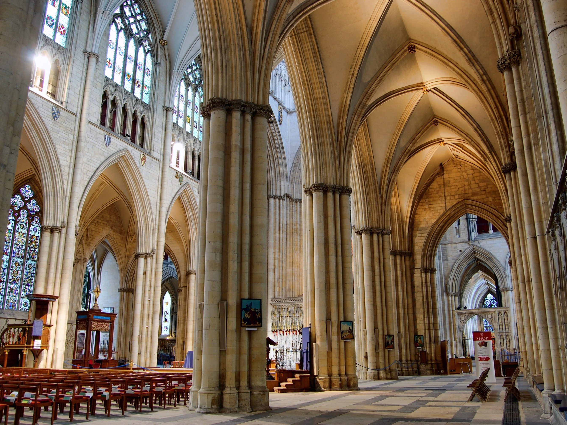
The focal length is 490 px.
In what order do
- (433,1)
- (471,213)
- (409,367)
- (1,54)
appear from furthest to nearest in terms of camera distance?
(471,213) → (409,367) → (433,1) → (1,54)

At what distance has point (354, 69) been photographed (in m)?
18.2

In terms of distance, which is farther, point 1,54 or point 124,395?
point 124,395

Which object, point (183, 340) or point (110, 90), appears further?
point (183, 340)

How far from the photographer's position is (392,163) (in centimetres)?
2544

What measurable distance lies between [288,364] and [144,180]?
1176 cm

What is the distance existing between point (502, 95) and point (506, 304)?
22658 mm

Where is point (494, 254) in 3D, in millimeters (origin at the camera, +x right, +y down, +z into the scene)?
(15468, 3063, 35869)

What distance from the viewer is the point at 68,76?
2016cm

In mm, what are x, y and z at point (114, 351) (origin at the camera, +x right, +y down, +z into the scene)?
(-10083, 8268, 29227)

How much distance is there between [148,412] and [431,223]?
24521 millimetres

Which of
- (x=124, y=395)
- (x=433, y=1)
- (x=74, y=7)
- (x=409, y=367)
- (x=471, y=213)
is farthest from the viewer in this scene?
(x=471, y=213)

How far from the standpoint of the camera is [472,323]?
50140 millimetres

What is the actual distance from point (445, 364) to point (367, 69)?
1788 centimetres

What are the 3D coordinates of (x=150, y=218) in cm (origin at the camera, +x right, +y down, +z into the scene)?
(-661, 29, 2431)

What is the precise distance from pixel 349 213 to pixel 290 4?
7486mm

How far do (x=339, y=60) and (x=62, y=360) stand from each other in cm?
1538

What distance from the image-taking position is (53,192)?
19366mm

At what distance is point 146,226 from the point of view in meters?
24.2

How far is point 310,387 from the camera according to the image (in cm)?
1525

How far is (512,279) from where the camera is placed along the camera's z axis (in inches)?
1120

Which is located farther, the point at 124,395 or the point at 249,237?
the point at 249,237

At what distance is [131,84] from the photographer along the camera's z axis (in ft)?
78.5
